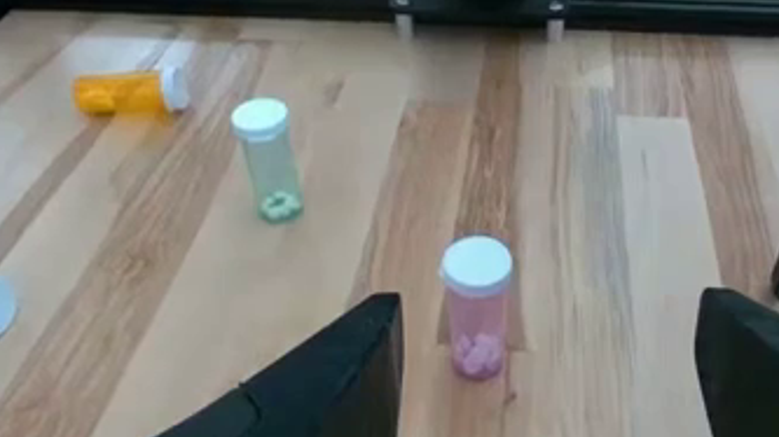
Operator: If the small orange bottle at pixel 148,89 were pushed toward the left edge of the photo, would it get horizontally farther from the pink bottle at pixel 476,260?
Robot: yes
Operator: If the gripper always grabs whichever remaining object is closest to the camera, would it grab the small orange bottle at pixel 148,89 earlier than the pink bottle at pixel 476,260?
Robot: no
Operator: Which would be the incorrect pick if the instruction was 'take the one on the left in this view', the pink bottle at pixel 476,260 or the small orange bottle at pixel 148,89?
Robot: the pink bottle
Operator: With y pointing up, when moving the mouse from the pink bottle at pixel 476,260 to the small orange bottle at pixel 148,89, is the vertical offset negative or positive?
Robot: positive
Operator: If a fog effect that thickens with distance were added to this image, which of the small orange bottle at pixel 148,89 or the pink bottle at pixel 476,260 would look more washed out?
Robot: the small orange bottle
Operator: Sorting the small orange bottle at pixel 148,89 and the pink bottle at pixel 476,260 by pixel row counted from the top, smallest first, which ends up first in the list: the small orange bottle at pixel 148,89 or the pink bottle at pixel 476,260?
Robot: the small orange bottle
